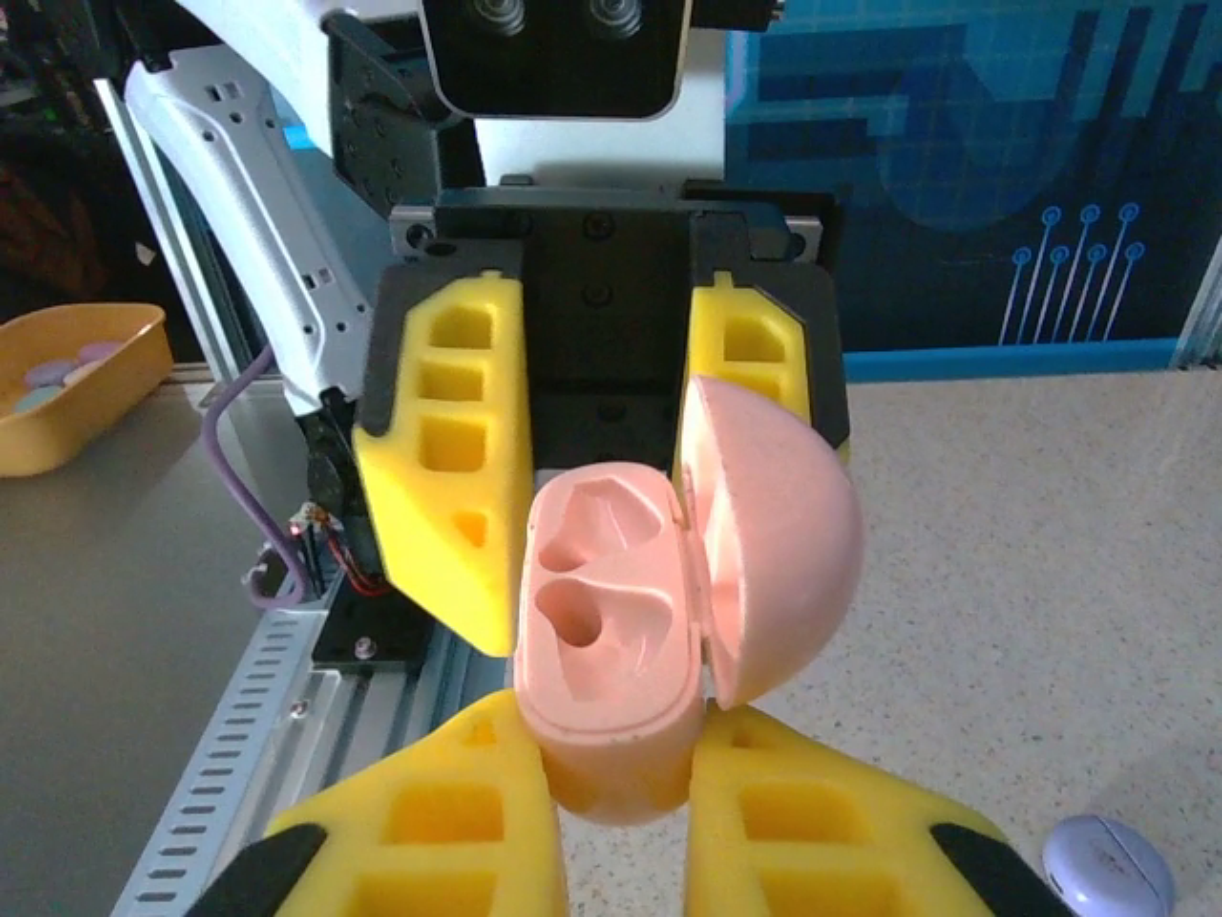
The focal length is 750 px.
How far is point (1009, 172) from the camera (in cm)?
69.6
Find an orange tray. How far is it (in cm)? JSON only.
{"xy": [41, 438], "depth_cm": 64.6}
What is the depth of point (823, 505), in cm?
7.8
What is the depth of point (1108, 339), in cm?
79.2
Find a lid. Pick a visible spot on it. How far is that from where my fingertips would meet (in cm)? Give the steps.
Where the fingertips would meet: at (624, 744), depth ≈ 9.3 cm
Lid: at (774, 514), depth ≈ 7.7 cm
Forward = object depth − fingertip depth = 7.7 − 9.3 = -1.6 cm
Right of the fingertips ≈ 1.5 cm
Down from the fingertips ≈ -3.0 cm
Straight-line distance = √(forward² + right² + down²) = √((-1.6)² + 1.5² + (-3.0)²) = 3.7 cm
